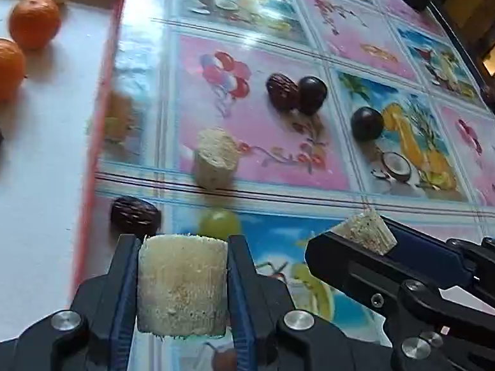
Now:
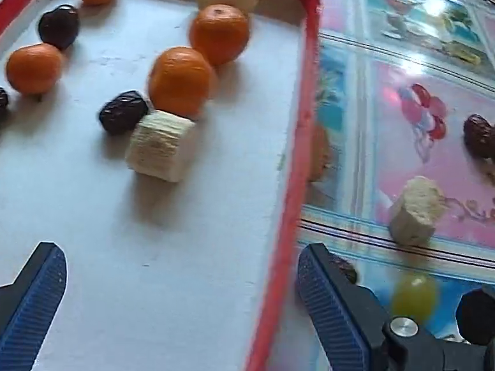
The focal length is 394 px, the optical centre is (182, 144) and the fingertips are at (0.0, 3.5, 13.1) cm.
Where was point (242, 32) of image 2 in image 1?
[52, 19]
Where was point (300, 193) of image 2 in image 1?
[99, 153]
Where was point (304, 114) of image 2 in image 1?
[104, 86]
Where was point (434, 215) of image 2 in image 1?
[230, 159]
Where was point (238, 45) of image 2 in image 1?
[50, 31]
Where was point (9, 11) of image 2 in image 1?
out of view
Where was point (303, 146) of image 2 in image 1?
[100, 113]
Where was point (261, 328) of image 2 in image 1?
[76, 266]
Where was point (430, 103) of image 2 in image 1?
[233, 67]
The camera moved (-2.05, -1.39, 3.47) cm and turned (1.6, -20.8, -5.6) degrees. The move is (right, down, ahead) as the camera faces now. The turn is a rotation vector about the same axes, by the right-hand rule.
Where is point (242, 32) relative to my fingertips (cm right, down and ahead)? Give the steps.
Same point in image 1: (52, 19)
Lens distortion: too large to triangulate
Depth ≈ 21.5 cm
Right of the camera ≈ 3.4 cm
Down from the camera ≈ -6.4 cm
Offset = (right, down, depth) - fingertips = (3.4, -6.4, 21.5) - (0.0, 3.5, 13.1) = (3.4, -9.9, 8.4) cm
Between the fingers? no
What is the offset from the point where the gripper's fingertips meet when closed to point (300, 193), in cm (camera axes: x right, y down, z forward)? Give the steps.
Same point in image 1: (99, 153)
Lens distortion: too large to triangulate
Depth ≈ 15.5 cm
Right of the camera ≈ 4.8 cm
Down from the camera ≈ 2.0 cm
Offset = (right, down, depth) - fingertips = (4.8, 2.0, 15.5) - (0.0, 3.5, 13.1) = (4.8, -1.5, 2.4) cm
Between the fingers? no
